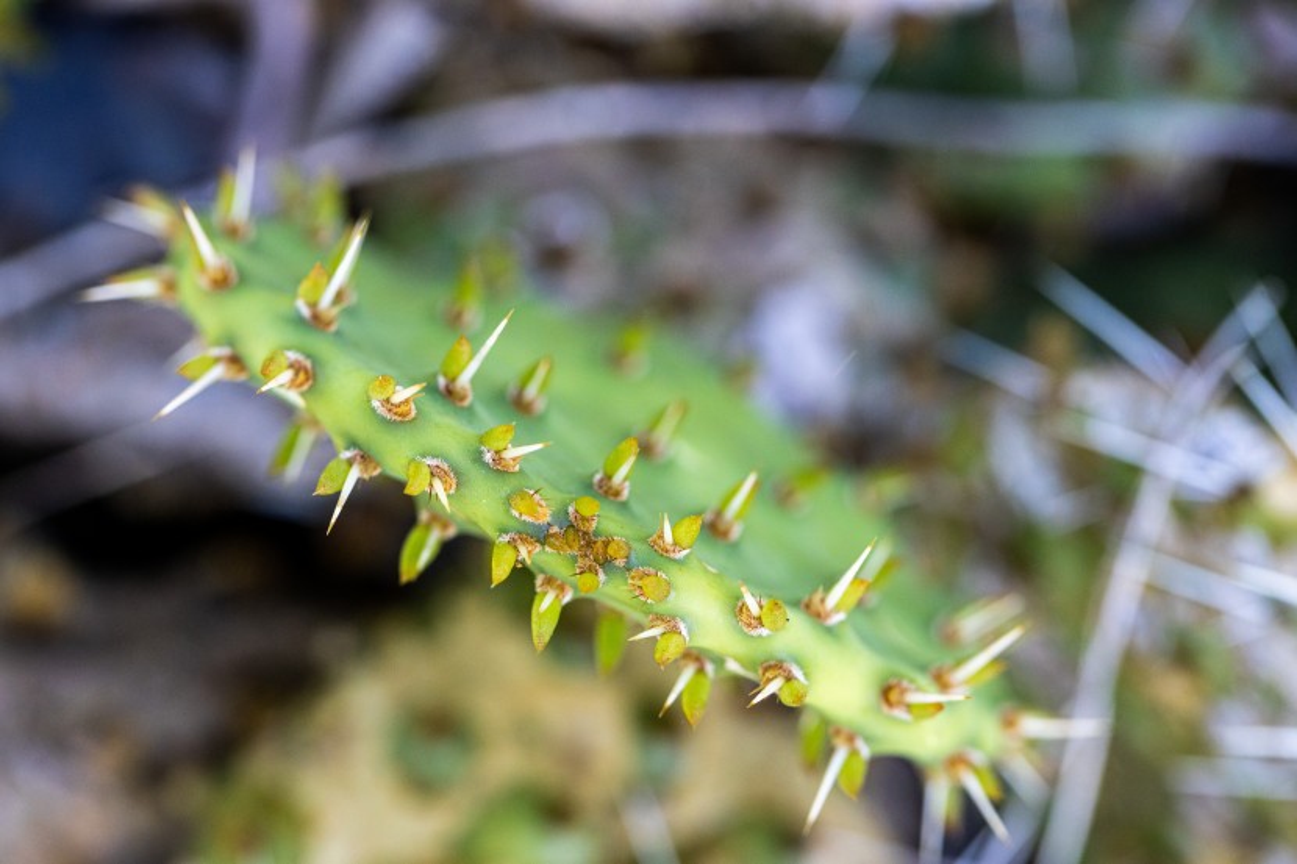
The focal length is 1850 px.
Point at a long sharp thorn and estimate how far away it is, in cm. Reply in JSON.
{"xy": [827, 785], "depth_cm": 17.7}
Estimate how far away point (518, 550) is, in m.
0.16
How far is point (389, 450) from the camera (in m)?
0.16
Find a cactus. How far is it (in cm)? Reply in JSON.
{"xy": [597, 483], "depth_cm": 16.6}
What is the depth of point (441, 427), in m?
0.16
